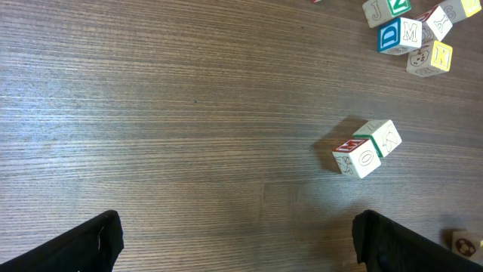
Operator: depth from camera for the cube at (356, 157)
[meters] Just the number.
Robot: 0.243
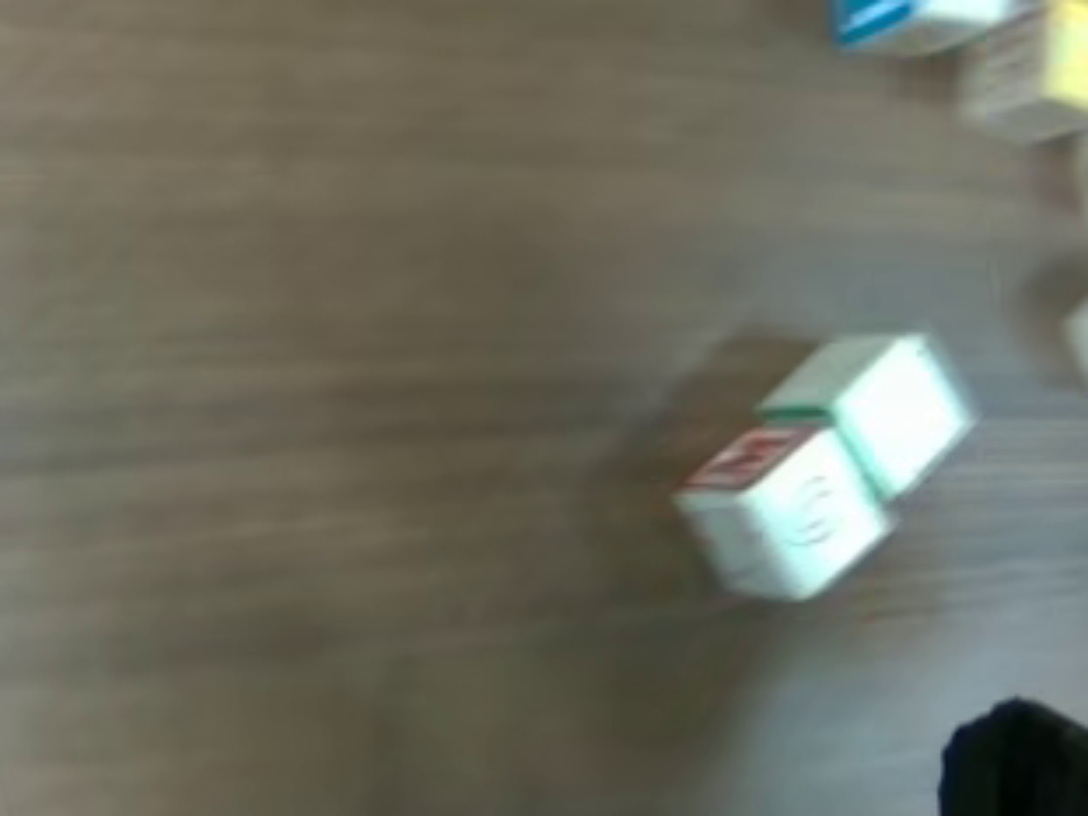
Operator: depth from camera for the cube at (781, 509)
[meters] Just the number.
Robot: 0.259
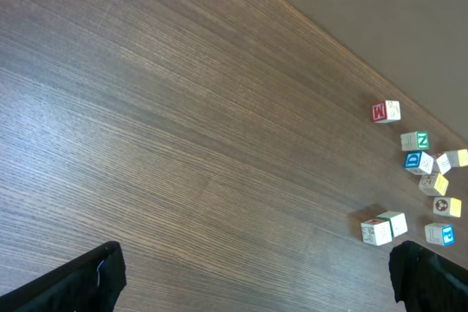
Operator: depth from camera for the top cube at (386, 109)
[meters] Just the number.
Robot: 0.435
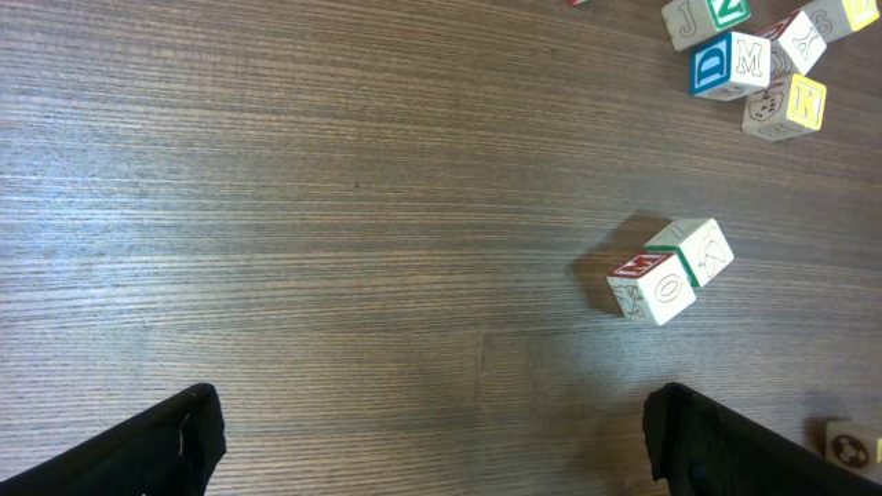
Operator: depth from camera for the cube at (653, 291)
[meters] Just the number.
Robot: 0.243
